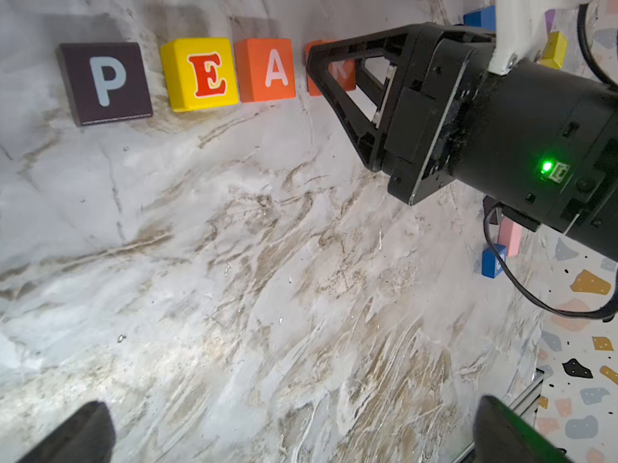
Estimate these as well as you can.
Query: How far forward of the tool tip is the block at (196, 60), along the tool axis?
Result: 4.5 inches
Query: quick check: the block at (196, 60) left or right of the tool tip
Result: left
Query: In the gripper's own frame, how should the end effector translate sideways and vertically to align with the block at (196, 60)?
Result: left 1.7 inches, up 2.8 inches
